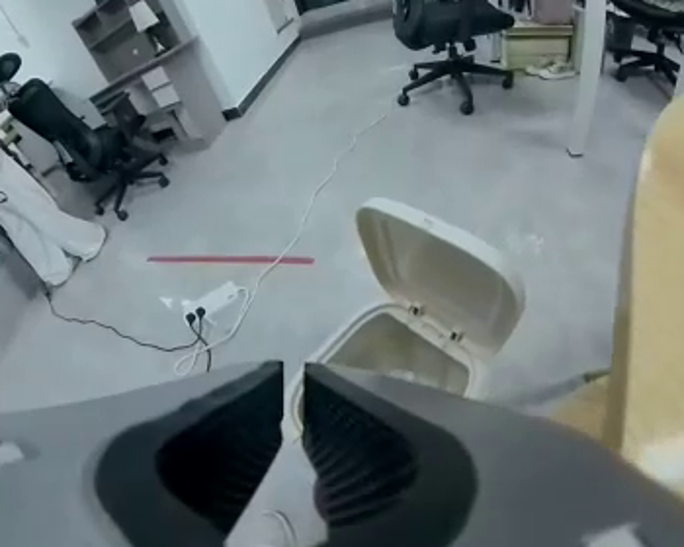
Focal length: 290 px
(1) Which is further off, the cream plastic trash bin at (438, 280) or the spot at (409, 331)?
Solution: The spot at (409, 331)
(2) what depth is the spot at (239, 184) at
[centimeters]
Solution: 144.9 cm
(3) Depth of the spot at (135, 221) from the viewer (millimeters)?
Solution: 1501 mm
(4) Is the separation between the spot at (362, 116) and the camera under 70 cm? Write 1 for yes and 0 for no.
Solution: 0
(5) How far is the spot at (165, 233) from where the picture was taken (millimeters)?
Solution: 1358 mm
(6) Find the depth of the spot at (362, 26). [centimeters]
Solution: 287.6 cm
